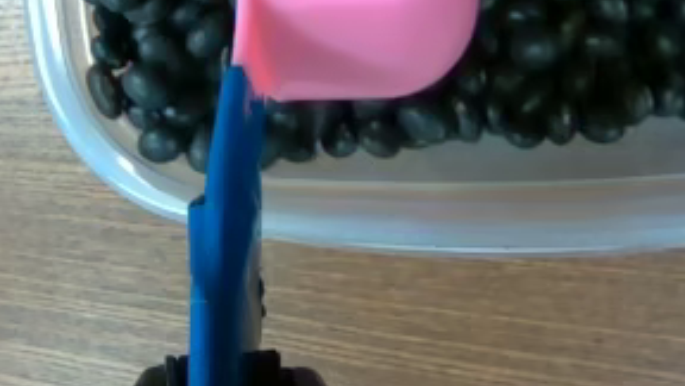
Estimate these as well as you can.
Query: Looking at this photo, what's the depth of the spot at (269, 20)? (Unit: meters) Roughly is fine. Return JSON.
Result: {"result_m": 0.12}
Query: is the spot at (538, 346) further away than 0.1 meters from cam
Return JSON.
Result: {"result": true}
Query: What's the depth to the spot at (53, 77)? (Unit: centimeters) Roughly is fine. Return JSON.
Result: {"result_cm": 15}
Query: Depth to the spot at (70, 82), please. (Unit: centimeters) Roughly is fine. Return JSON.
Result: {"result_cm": 15}
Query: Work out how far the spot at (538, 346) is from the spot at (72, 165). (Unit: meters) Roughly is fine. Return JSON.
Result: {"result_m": 0.15}
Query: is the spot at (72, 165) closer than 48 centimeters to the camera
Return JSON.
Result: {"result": true}
